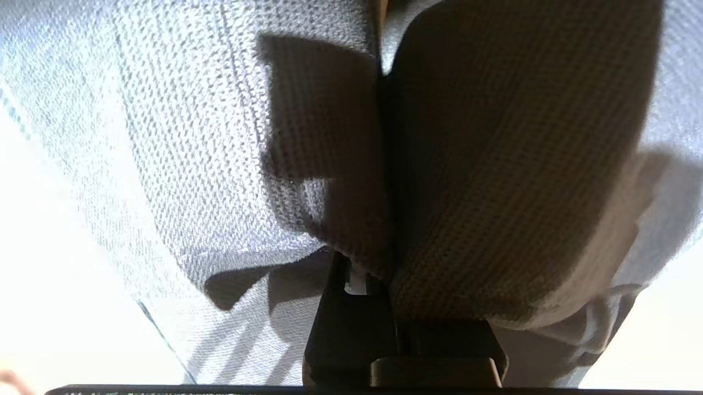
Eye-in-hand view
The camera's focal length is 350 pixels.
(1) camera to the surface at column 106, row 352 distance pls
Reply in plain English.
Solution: Roughly 254 millimetres from the viewpoint.
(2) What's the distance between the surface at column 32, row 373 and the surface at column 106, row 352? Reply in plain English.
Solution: Around 95 millimetres, point to point.
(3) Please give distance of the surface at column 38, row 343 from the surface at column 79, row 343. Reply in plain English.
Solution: That's roughly 38 millimetres.
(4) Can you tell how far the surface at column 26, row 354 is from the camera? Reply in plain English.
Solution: I'd estimate 276 millimetres.
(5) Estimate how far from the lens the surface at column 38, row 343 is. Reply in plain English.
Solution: Somewhere near 267 millimetres.
